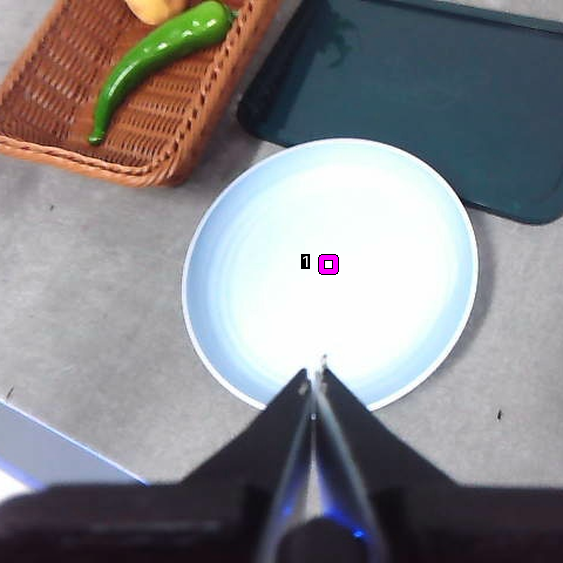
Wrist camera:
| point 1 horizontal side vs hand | Right |
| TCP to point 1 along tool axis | 0.251 m |
